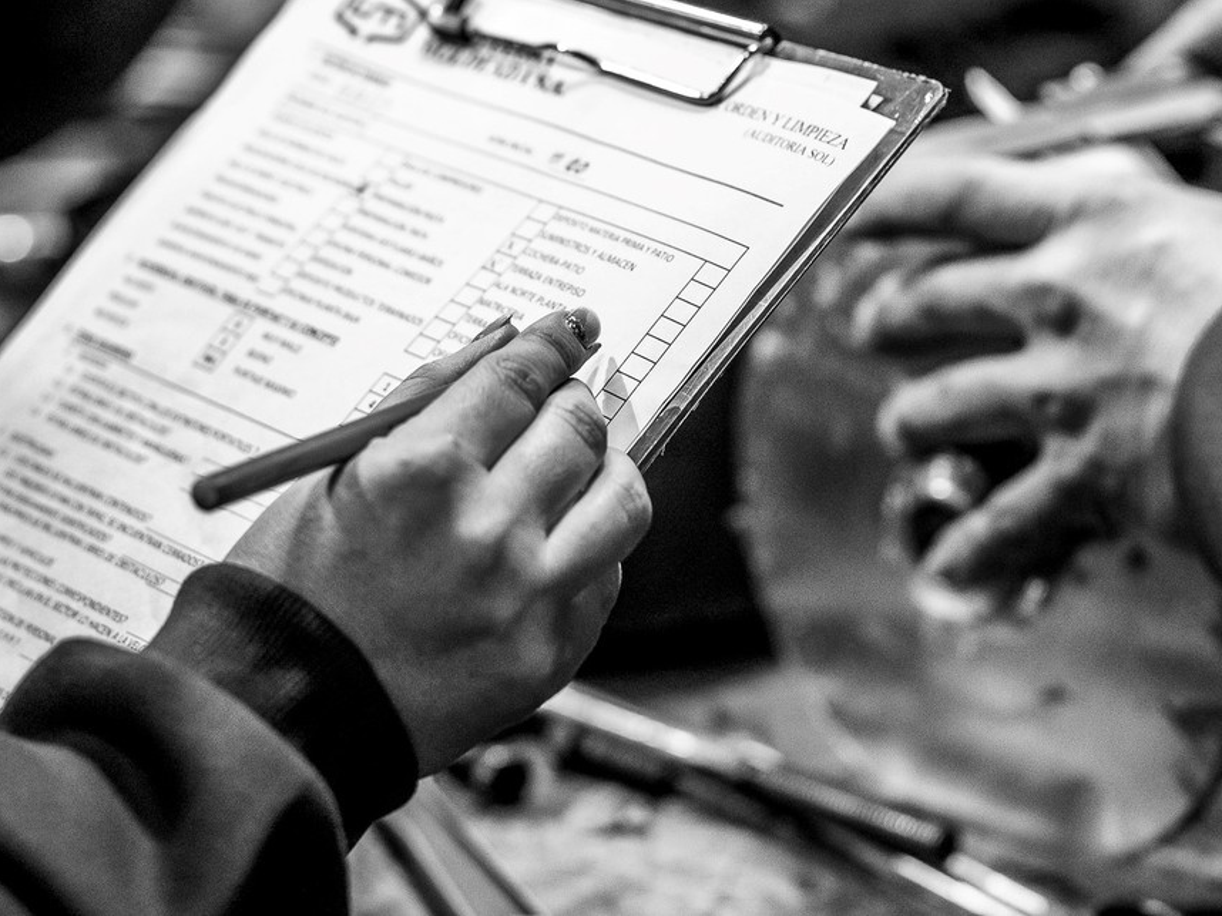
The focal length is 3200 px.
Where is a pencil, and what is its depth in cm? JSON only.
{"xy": [314, 449], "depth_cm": 88.5}
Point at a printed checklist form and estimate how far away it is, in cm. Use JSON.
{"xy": [351, 288], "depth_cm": 97.6}
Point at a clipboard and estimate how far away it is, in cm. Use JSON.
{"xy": [672, 74], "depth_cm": 98.0}
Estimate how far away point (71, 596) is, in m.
0.950
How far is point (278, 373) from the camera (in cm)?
96.5
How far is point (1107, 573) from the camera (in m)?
1.078
